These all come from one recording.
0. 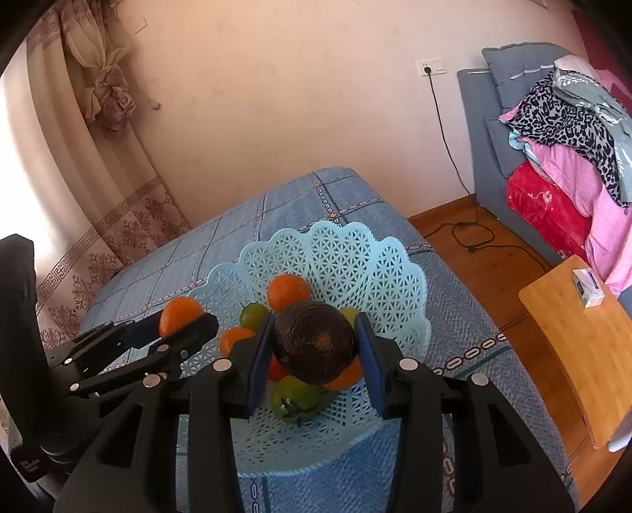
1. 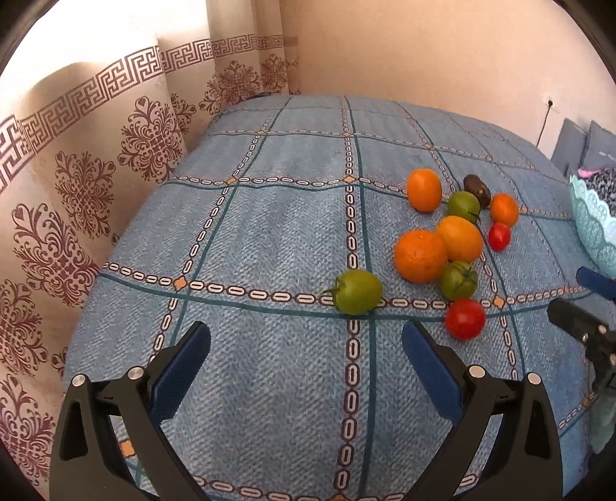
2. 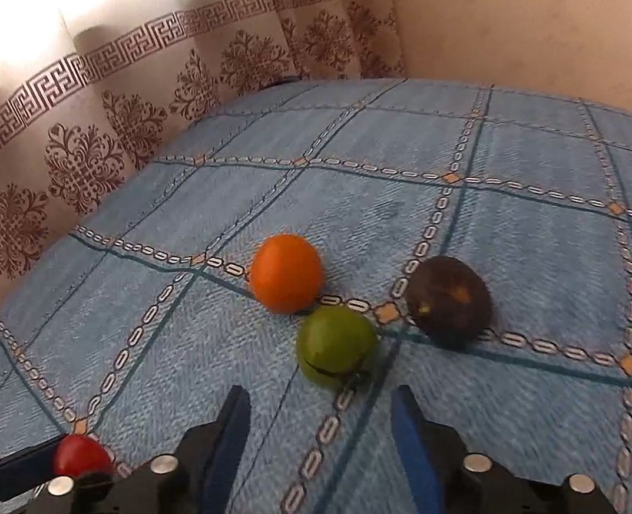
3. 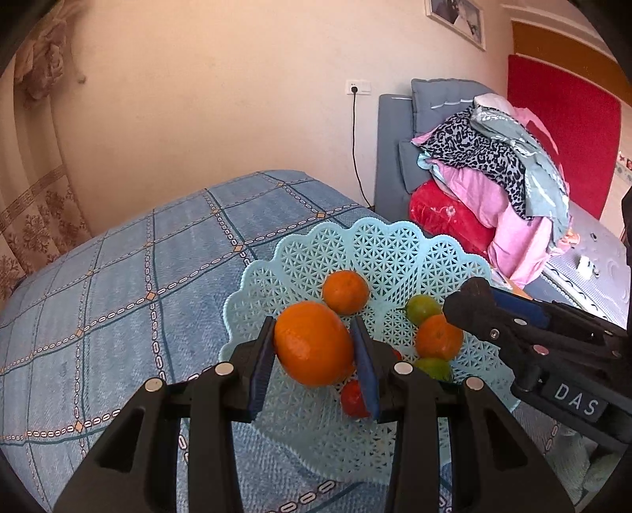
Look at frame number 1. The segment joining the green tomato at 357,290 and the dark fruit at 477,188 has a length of 19.6 centimeters.
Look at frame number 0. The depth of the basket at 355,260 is 20.9 centimeters.
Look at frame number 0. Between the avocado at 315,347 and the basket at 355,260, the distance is 12.1 centimeters.
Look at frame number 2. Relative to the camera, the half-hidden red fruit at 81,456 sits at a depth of 10.7 centimeters.
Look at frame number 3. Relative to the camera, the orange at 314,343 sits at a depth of 9.6 centimeters.
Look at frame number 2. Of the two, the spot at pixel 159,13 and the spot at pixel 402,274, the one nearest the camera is the spot at pixel 402,274.
